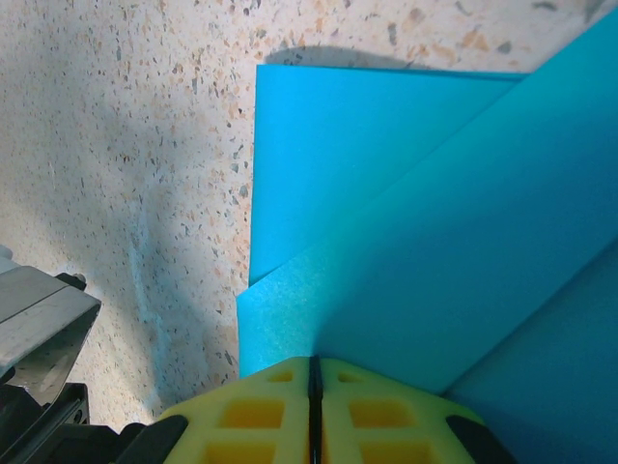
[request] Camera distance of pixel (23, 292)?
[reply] 3.7 inches
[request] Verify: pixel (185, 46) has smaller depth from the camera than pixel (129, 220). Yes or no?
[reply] yes
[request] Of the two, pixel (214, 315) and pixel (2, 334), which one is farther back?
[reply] pixel (214, 315)
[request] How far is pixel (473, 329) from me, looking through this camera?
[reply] 2.4 inches
